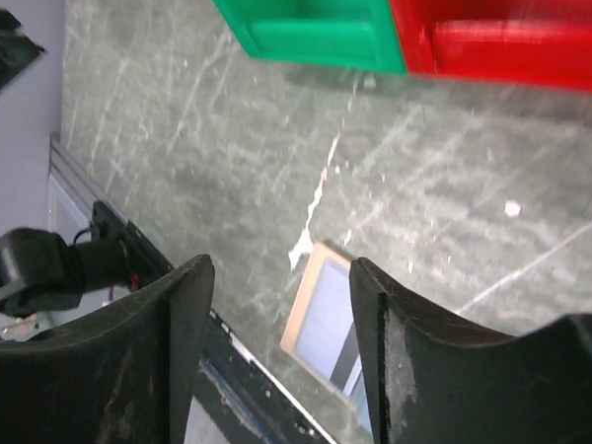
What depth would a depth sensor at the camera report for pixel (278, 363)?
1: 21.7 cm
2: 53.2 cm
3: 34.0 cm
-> 3
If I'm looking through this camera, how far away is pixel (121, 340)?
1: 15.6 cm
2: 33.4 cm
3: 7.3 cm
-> 3
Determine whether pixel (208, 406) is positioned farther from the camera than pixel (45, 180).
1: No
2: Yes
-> 1
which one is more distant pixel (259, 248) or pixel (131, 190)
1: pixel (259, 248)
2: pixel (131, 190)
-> 2
